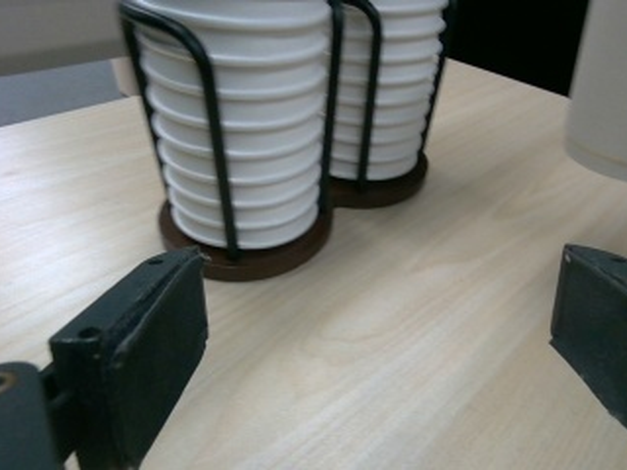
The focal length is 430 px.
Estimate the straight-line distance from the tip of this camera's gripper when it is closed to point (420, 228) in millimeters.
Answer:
173

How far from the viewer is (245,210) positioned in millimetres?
220

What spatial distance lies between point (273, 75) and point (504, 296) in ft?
0.551

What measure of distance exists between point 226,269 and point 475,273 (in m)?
0.142

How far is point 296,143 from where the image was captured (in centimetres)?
21.2

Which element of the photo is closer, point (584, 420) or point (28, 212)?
point (584, 420)

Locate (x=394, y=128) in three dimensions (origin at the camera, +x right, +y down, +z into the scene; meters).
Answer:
(0.052, -0.068, 0.267)

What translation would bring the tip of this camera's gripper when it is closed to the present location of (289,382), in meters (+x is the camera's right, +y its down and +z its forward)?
(-0.029, 0.058, 0.078)

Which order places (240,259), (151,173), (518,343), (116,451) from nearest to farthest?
1. (116,451)
2. (518,343)
3. (240,259)
4. (151,173)

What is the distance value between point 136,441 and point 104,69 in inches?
88.26

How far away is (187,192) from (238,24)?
89 millimetres

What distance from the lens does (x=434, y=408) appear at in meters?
0.181

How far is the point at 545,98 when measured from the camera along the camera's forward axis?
456 millimetres

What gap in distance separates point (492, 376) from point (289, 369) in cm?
9.5

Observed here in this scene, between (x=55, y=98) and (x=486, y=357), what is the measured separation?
2222 millimetres

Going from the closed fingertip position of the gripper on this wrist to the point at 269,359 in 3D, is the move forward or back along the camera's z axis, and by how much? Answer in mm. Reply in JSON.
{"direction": "forward", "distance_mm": 88}

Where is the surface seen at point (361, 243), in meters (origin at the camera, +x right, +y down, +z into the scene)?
(0.030, 0.006, 0.265)

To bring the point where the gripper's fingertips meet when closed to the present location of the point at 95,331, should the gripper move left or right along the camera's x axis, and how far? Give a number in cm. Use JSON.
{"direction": "left", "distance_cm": 5.1}

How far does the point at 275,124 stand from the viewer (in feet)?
0.643

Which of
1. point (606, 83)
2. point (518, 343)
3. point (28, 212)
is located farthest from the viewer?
point (28, 212)

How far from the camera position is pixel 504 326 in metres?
0.215

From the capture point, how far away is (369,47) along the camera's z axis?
233mm

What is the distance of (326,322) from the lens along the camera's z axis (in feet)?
0.711

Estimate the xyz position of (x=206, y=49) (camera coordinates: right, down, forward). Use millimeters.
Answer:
(-41, -72, 170)

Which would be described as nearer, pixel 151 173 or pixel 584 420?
pixel 584 420

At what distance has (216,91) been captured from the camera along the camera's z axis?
17.8 centimetres

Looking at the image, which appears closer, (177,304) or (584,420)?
(177,304)
